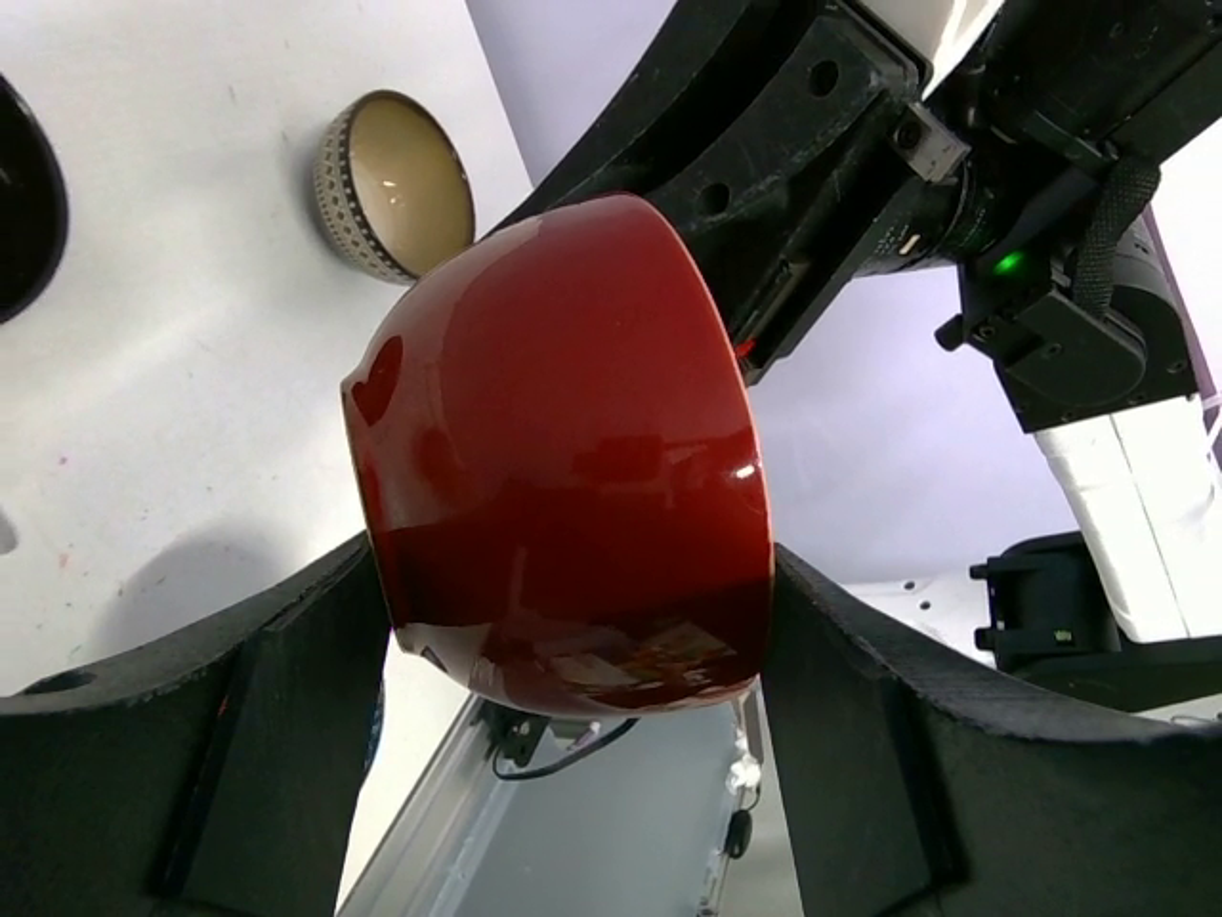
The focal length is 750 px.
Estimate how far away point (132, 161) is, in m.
0.349
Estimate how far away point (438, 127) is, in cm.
46.3
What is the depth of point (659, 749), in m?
0.821
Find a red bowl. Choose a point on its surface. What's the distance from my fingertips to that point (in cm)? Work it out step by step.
Where the fingertips would meet: at (578, 552), depth ≈ 14.9 cm
Red bowl: at (548, 415), depth ≈ 11.9 cm
Ahead = object depth - fingertip depth = 11.9 - 14.9 = -3.0 cm
Right of the fingertips ≈ -0.3 cm
Down from the fingertips ≈ -2.5 cm
Straight-line distance = √(ahead² + right² + down²) = √((-3.0)² + (-0.3)² + (-2.5)²) = 3.9 cm
